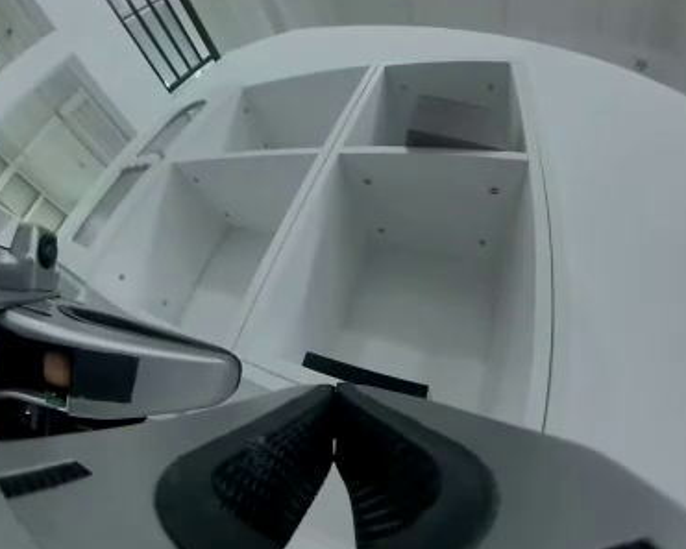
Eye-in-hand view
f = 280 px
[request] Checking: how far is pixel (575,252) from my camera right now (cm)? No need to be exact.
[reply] The z-distance from the camera to pixel (575,252) is 50 cm.
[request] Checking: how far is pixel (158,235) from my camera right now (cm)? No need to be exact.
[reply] The z-distance from the camera to pixel (158,235) is 56 cm.
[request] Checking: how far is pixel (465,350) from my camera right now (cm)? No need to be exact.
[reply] The z-distance from the camera to pixel (465,350) is 45 cm.
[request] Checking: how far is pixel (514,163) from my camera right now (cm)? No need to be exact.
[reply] The z-distance from the camera to pixel (514,163) is 31 cm.
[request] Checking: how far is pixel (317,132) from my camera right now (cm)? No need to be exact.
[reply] The z-distance from the camera to pixel (317,132) is 74 cm.
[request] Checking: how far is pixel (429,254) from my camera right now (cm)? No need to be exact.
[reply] The z-distance from the camera to pixel (429,254) is 54 cm.
